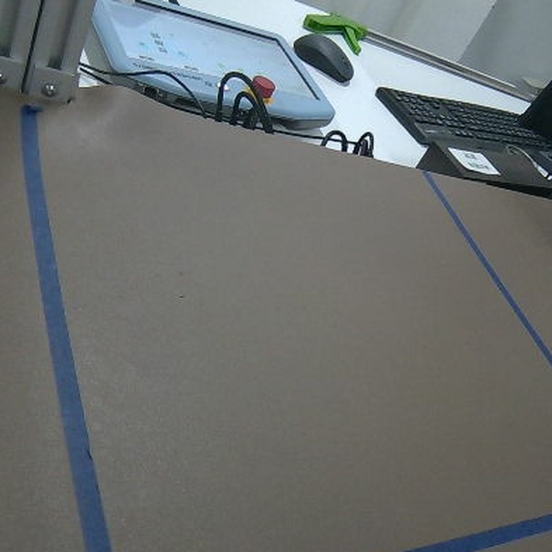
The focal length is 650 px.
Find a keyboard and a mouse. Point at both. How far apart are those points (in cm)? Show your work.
Keyboard: at (434, 120), depth ~ 112.0 cm
Mouse: at (315, 49), depth ~ 105.6 cm
Offset in the image plane ~ 22.2 cm
Depth offset = 112.0 - 105.6 = 6.4 cm
Straight-line distance = sqrt(offset in the image plane**2 + depth offset**2) = sqrt(22.2**2 + 6.4**2) = 23.1 cm
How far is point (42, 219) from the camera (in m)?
0.389
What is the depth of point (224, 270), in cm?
43.9
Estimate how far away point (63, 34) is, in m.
0.440
